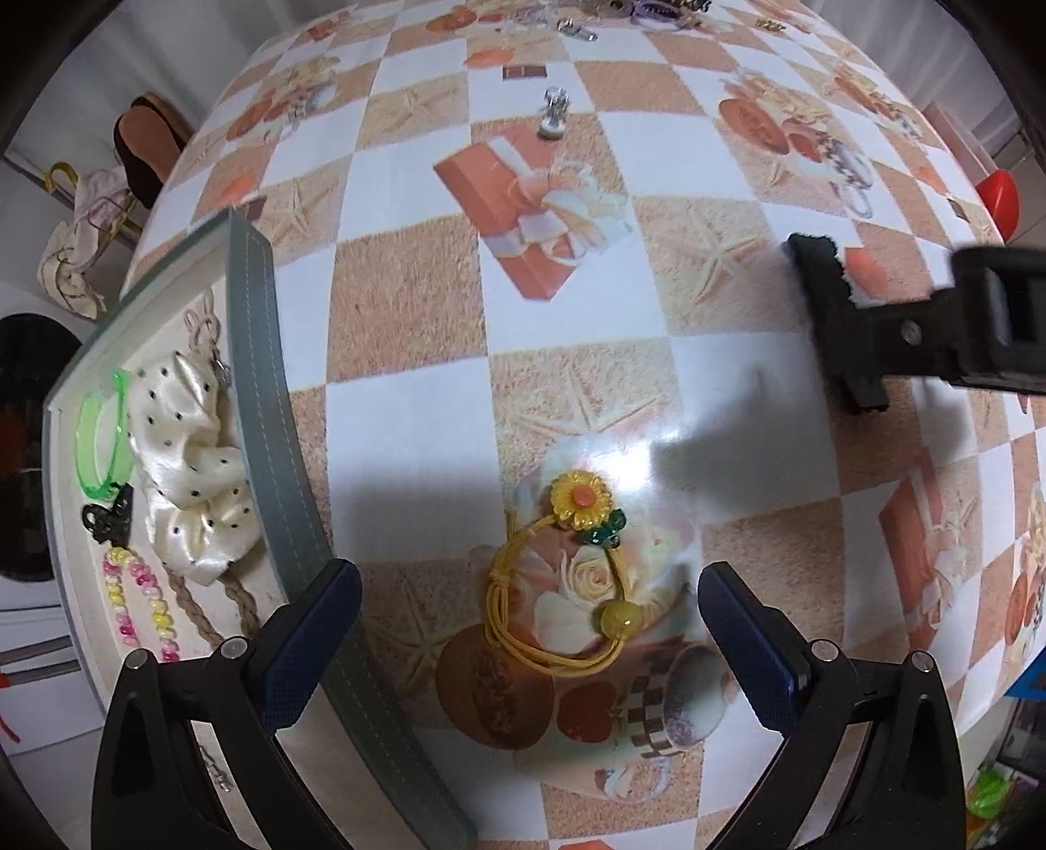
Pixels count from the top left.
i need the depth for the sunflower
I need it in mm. approx. 122 mm
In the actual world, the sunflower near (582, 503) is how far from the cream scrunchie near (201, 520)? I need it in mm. approx. 127 mm
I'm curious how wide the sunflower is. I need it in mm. approx. 19 mm
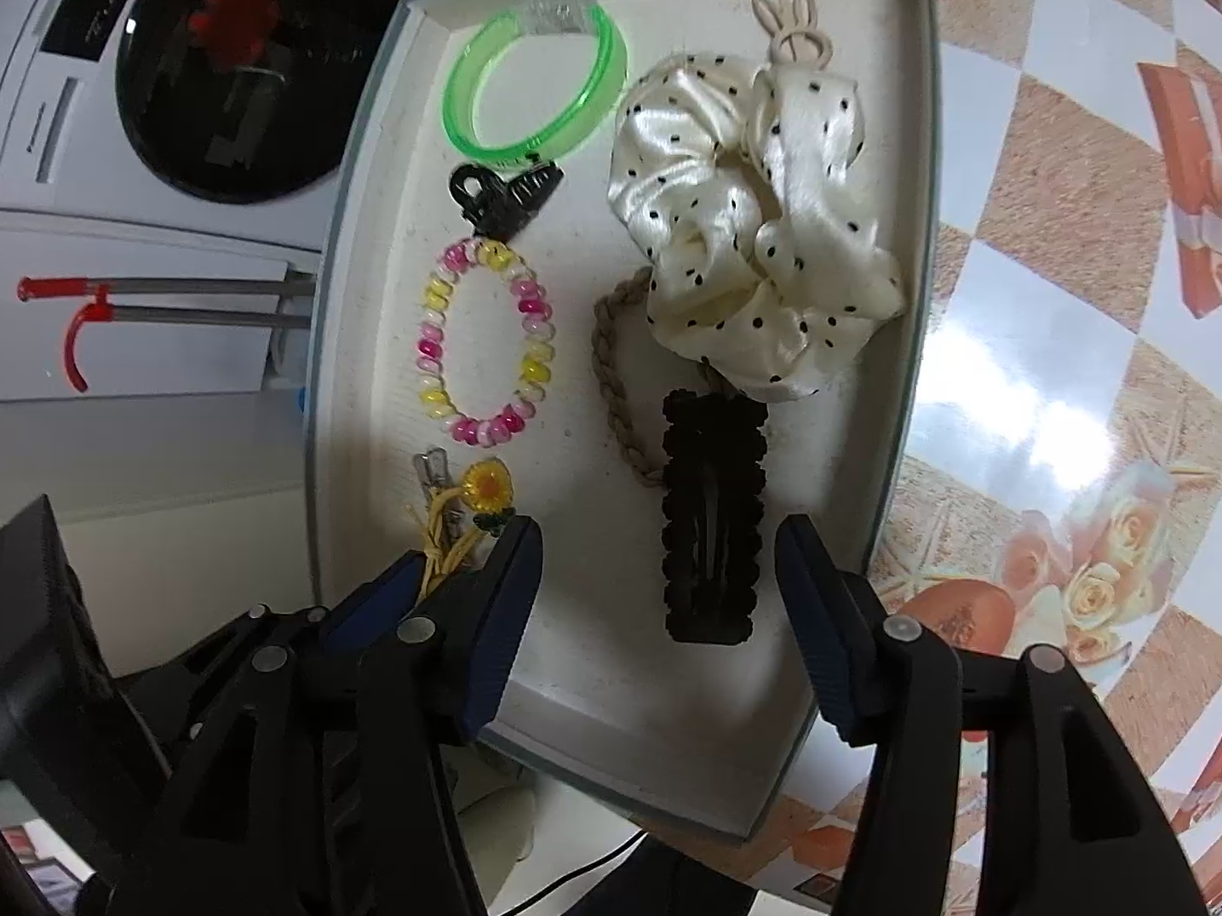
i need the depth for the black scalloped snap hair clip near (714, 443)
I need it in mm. approx. 141 mm
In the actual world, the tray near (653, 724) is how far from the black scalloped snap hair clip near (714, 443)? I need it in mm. approx. 115 mm
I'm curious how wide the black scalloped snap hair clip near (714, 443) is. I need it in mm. approx. 28 mm
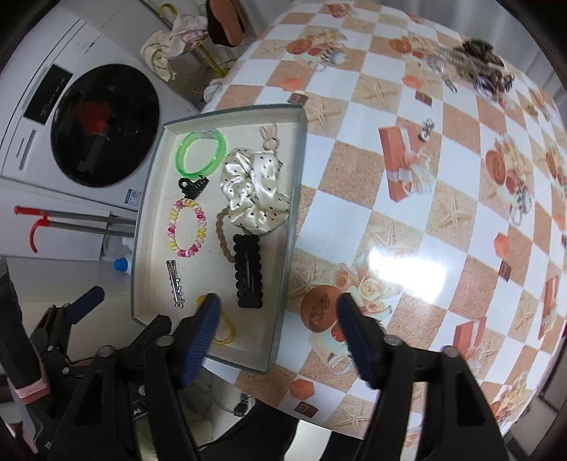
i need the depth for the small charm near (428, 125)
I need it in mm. approx. 196 mm
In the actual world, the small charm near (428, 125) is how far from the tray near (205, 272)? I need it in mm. approx. 337 mm
